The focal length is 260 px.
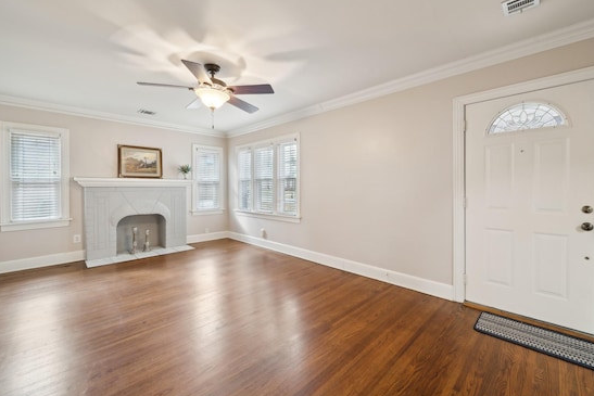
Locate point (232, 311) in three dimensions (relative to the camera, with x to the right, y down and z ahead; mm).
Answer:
(-648, 1171, 2811)

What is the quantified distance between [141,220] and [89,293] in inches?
93.6

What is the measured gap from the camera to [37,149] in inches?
170

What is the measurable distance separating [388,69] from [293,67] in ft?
3.57

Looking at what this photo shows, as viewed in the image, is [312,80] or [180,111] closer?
[312,80]

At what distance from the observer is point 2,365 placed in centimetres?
204

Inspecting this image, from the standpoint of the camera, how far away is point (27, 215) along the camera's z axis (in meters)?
4.31

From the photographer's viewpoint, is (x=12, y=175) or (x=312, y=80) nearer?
(x=312, y=80)

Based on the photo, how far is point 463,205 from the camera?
2.78m

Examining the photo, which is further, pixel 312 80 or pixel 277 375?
pixel 312 80

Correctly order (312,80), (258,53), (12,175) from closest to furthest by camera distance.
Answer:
(258,53) → (312,80) → (12,175)

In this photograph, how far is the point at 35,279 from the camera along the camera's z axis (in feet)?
12.6

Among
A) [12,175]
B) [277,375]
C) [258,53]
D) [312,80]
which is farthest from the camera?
[12,175]

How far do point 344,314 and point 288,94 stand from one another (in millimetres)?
2956

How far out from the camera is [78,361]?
6.81 ft

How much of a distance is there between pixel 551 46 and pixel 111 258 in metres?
6.55

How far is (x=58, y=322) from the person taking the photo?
265 cm

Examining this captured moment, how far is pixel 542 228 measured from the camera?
2.34m

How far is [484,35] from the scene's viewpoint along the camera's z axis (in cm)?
220

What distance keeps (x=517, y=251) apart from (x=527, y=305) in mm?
511

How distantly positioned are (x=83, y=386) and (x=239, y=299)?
1.46m

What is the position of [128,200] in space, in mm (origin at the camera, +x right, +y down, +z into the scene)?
(-3091, 23, 5037)

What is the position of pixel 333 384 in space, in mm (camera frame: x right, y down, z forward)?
(252, 1222, 1771)
